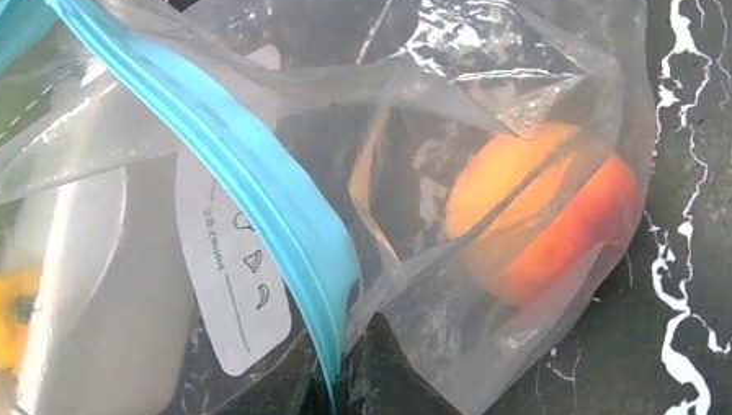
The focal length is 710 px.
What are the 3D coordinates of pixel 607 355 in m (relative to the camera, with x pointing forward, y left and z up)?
(0.363, -0.126, -0.077)

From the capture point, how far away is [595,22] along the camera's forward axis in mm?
364

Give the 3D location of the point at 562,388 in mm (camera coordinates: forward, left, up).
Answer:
(371, -105, -97)

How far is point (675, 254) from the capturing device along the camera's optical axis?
13.98 inches

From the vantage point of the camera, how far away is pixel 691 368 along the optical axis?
34.5 cm

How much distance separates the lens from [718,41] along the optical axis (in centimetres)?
35.8

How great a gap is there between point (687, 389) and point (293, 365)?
29.8cm

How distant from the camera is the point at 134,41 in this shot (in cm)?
11.7

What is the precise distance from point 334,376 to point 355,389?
1.1 centimetres

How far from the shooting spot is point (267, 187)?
0.11 meters

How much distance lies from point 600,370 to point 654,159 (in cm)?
11.3

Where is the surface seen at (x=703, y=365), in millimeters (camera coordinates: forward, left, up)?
(343, -167, -78)

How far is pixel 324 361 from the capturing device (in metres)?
0.11

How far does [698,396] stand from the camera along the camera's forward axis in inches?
13.47

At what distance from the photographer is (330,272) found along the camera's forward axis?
0.11 metres
